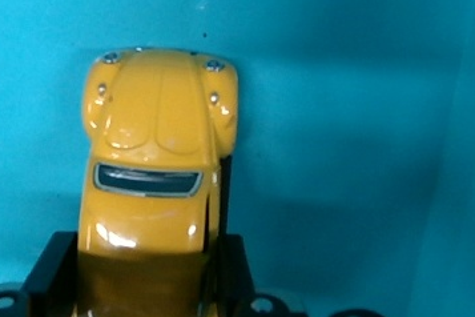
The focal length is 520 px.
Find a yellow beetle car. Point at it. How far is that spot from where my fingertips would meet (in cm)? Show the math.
Where the fingertips would meet: at (146, 280), depth ≈ 16.4 cm
Yellow beetle car: at (157, 105), depth ≈ 14.7 cm
Ahead = object depth − fingertip depth = 14.7 − 16.4 = -1.7 cm
Right of the fingertips ≈ 0.4 cm
Down from the fingertips ≈ -5.6 cm
Straight-line distance = √(ahead² + right² + down²) = √((-1.7)² + 0.4² + (-5.6)²) = 5.9 cm
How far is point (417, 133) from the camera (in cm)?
17.0
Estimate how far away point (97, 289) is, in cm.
14.4
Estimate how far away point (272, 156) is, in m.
0.177
